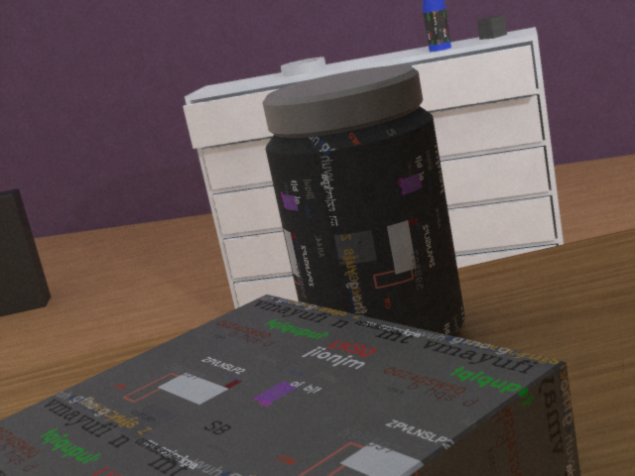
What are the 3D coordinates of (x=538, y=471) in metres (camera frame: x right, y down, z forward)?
(0.056, 0.060, 0.229)

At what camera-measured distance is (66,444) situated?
0.795 feet

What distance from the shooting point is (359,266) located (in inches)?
13.30

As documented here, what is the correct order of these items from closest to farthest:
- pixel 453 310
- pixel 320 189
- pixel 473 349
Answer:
pixel 473 349, pixel 320 189, pixel 453 310

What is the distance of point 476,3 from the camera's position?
3101 mm

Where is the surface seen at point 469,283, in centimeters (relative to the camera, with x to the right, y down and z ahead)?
(7.3, 2.1, 42.6)

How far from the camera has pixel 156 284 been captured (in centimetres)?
279.6

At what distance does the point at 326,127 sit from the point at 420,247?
0.058 meters

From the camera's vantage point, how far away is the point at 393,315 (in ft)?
1.126

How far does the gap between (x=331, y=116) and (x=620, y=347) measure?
0.450 ft

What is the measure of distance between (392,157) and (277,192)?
2.02 inches

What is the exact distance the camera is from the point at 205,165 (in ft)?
7.162

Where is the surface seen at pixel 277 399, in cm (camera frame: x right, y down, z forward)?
(-1.1, 4.4, 24.4)

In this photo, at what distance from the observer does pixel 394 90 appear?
328mm

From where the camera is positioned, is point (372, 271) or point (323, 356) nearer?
point (323, 356)

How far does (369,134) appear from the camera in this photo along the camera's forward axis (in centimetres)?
32.7

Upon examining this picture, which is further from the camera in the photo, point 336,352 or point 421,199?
point 421,199

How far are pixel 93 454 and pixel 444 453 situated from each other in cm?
9.3

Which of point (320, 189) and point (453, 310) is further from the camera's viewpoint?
point (453, 310)

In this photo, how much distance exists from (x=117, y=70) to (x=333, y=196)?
327.0 centimetres

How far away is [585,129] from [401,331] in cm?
306.1

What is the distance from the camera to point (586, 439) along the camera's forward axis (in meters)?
0.279

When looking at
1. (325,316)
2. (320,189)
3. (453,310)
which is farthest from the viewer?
(453,310)
